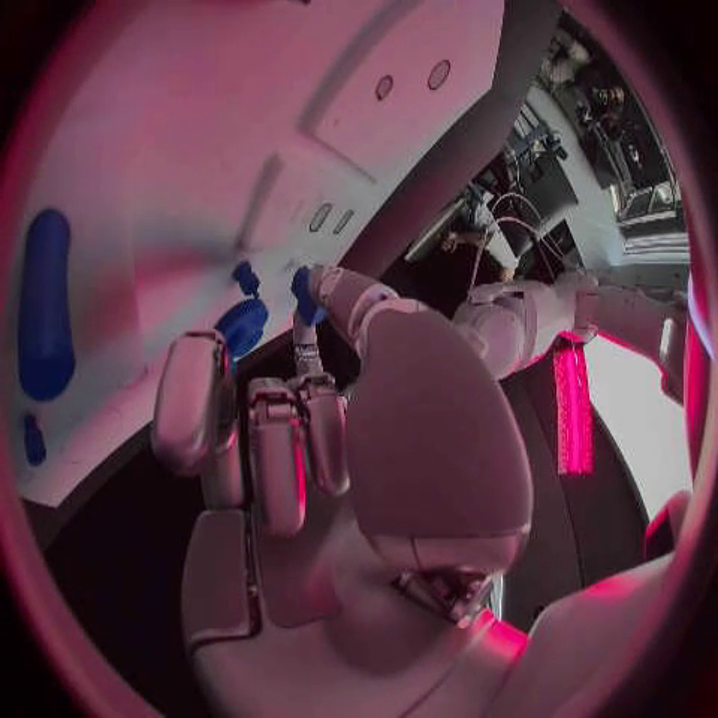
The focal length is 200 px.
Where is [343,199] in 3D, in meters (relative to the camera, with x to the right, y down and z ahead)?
(-0.008, -0.102, 0.143)

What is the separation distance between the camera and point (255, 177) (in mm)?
77

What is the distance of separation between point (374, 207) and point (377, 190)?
0.030 meters

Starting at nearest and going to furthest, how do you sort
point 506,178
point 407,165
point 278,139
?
point 278,139
point 407,165
point 506,178

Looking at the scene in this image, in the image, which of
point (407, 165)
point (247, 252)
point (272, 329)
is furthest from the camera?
point (272, 329)

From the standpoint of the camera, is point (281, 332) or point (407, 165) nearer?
point (407, 165)

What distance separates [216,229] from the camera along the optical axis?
0.082 meters

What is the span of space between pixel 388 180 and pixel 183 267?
18.1 cm

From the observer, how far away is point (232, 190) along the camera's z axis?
0.241ft

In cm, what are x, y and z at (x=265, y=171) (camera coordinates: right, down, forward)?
(-4.3, -7.5, 7.8)

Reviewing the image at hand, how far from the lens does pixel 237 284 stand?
0.134 meters

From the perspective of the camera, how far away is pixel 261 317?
0.176 meters

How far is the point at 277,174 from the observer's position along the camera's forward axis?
8.2 cm

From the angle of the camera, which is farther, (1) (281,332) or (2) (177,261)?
(1) (281,332)

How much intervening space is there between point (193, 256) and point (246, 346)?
0.106 m

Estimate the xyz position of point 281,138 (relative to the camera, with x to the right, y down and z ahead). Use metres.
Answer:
(-0.033, -0.083, 0.070)

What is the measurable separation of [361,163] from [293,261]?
90mm

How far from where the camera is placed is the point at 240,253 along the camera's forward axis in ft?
0.368

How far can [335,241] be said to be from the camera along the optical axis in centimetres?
19.8

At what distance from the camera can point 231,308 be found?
0.149 metres

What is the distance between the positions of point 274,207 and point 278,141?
0.032m

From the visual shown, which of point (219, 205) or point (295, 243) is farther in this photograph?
point (295, 243)

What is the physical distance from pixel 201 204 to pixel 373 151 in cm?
11.3
